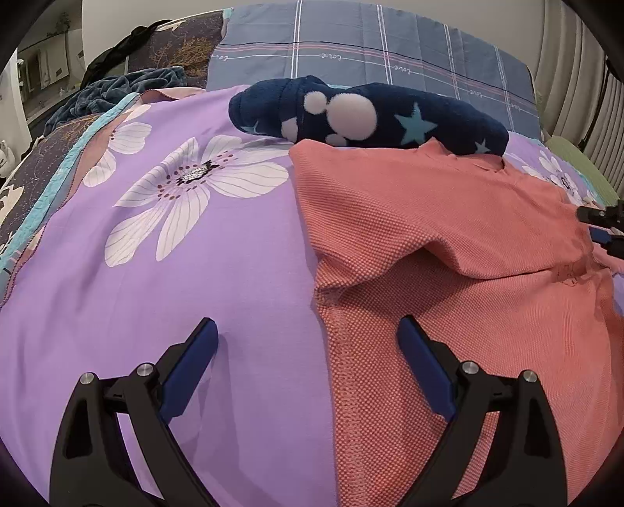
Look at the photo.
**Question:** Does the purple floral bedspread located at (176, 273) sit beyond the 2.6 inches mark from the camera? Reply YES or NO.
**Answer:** YES

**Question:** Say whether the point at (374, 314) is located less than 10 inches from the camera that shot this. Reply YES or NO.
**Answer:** YES

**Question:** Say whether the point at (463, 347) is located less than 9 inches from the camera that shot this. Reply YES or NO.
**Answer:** YES

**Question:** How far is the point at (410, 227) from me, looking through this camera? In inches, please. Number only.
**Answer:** 4.3

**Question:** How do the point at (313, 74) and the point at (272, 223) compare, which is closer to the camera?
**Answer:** point at (272, 223)

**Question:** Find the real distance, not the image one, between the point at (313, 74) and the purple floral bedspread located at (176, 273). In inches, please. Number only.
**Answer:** 28.0

